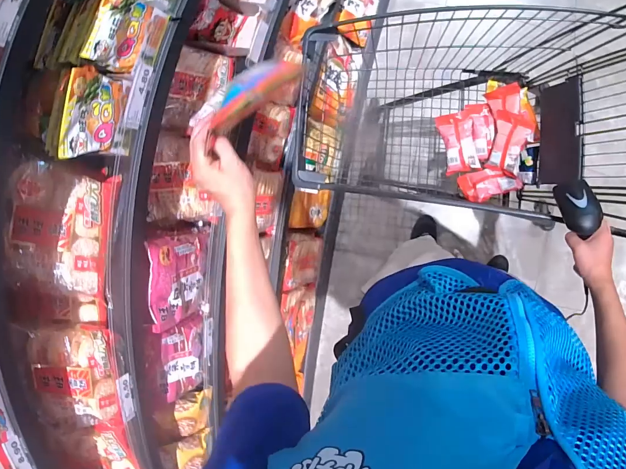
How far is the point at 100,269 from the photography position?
0.443 meters

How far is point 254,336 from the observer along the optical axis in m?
0.414

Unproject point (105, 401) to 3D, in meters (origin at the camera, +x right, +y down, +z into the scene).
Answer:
(-0.345, 0.250, 0.449)

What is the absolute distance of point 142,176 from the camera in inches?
18.62

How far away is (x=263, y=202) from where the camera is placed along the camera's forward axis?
0.886m

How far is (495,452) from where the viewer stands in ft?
0.538

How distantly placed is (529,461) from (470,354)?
0.357 ft

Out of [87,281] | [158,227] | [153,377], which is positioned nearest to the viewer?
[87,281]

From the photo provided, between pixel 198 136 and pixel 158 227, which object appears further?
pixel 158 227

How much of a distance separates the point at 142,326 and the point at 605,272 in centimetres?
73.2

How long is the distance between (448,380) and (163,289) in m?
0.478

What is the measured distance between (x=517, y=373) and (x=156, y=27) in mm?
580

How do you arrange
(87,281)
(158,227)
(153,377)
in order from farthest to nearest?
(158,227) > (153,377) > (87,281)

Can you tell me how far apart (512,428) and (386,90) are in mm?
1667

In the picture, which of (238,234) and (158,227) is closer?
(238,234)

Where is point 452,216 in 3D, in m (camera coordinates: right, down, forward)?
(0.554, -0.074, 1.347)

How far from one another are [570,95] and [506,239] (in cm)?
74.5

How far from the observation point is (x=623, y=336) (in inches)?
12.77

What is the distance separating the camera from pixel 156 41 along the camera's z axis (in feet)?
1.394

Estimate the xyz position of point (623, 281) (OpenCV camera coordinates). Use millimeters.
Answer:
(1278, 202, 1067)

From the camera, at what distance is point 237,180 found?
0.457 metres

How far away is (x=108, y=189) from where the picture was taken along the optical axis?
0.439 meters
